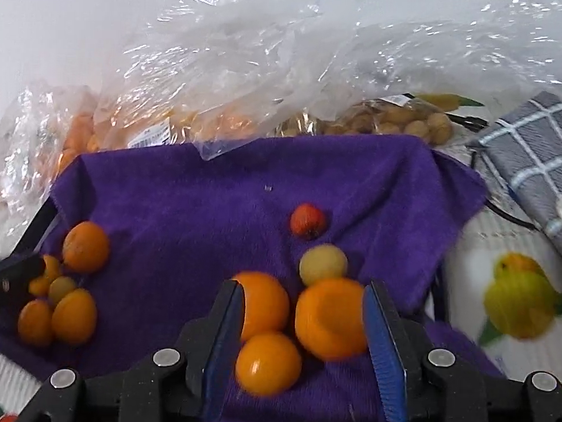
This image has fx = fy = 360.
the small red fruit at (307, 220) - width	23 millimeters.
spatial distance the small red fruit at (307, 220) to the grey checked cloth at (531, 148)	169 millimeters.
